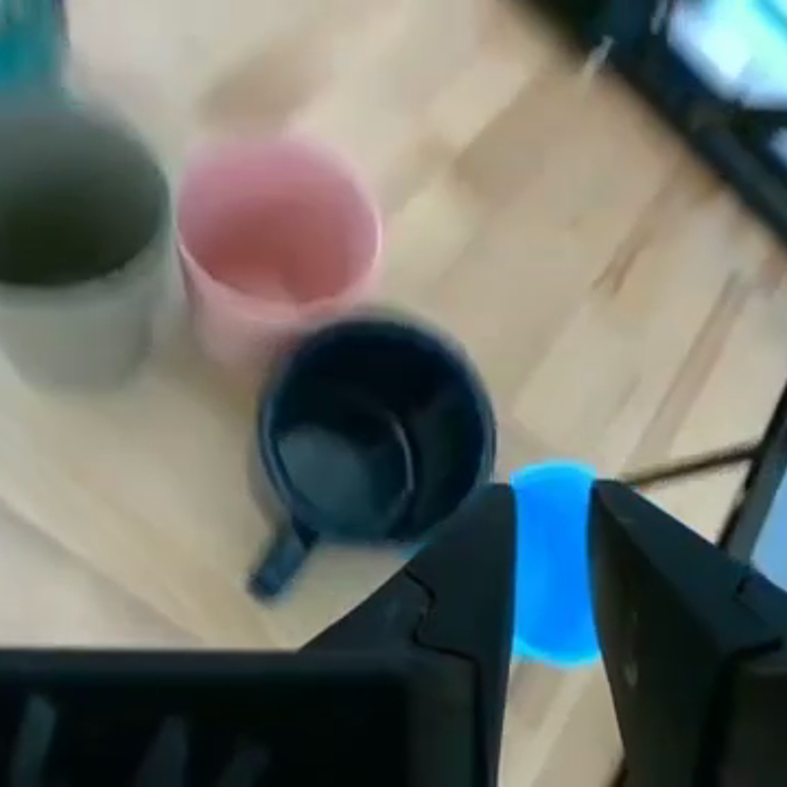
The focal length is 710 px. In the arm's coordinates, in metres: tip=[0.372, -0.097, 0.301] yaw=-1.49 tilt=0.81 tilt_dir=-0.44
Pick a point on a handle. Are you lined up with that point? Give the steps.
Handle: pixel (287, 554)
Where the gripper would land, going straight down: (246, 607)
Gap right in the image ≈ 0.015 m
Gap up in the image ≈ 0.025 m
Image right, in the arm's axes = (cos(yaw), sin(yaw)) = (cos(-1.49), sin(-1.49)) = (0.081, -0.997)
Image up, in the arm's axes = (-sin(yaw), cos(yaw)) = (0.997, 0.081)
Move = gap right × image right + gap up × image up = 0.015 × (0.081, -0.997) + 0.025 × (0.997, 0.081) = (0.026, -0.013) m
Target = tip + move = (0.372, -0.097) + (0.026, -0.013) = (0.398, -0.110) m
Length of the move = √(0.026² + (-0.013)²) = 0.029 m
Lined up (within 0.02 m)? 0.029 ≥ 0.02, so no
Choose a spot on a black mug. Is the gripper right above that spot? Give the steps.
Black mug: pixel (374, 423)
Where the gripper would land, going straight down: (246, 607)
Gap right in the image ≈ 0.057 m
Gap up in the image ≈ 0.097 m
Image right, in the arm's axes = (cos(yaw), sin(yaw)) = (cos(-1.49), sin(-1.49)) = (0.081, -0.997)
Image up, in the arm's axes = (-sin(yaw), cos(yaw)) = (0.997, 0.081)
Move = gap right × image right + gap up × image up = 0.057 × (0.081, -0.997) + 0.097 × (0.997, 0.081) = (0.101, -0.049) m
Target = tip + move = (0.372, -0.097) + (0.101, -0.049) = (0.473, -0.146) m
Length of the move = √(0.101² + (-0.049)²) = 0.112 m
Lined up (within 0.02 m)? 0.112 ≥ 0.02, so no
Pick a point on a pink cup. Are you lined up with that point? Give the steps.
Pink cup: pixel (278, 219)
Where the gripper would land, going straight down: (246, 607)
Gap right in the image ≈ -0.014 m (measured in the arm's xy plane; from this camera angle, the point appears right of the landing spot)
Gap up in the image ≈ 0.168 m
Image right, in the arm's axes = (cos(yaw), sin(yaw)) = (cos(-1.49), sin(-1.49)) = (0.081, -0.997)
Image up, in the arm's axes = (-sin(yaw), cos(yaw)) = (0.997, 0.081)
Move = gap right × image right + gap up × image up = -0.014 × (0.081, -0.997) + 0.168 × (0.997, 0.081) = (0.166, 0.028) m
Target = tip + move = (0.372, -0.097) + (0.166, 0.028) = (0.538, -0.069) m
Length of the move = √(0.166² + 0.028²) = 0.168 m
Lined up (within 0.02 m)? 0.168 ≥ 0.02, so no
